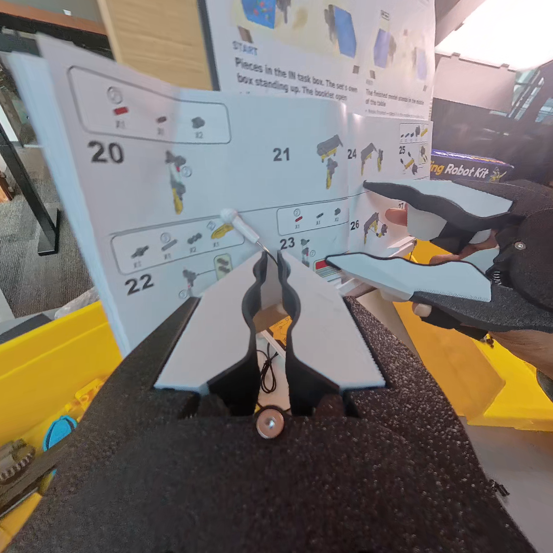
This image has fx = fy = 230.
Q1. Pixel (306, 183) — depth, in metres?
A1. 0.161 metres

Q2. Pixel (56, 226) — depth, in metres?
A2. 1.516 metres

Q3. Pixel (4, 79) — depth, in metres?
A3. 2.295 metres

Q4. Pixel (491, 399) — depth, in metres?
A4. 0.241 metres

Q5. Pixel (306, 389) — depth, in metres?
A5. 0.072 metres

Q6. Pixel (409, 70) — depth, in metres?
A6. 0.232 metres

